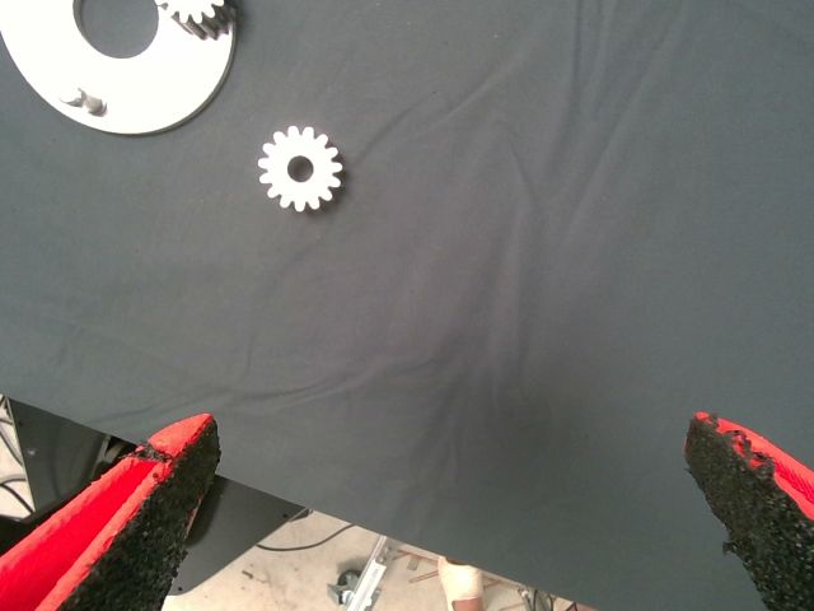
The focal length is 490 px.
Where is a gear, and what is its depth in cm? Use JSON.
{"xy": [284, 155], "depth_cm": 30.9}
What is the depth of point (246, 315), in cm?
34.7
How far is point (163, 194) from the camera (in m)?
0.33
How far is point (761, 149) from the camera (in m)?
0.36
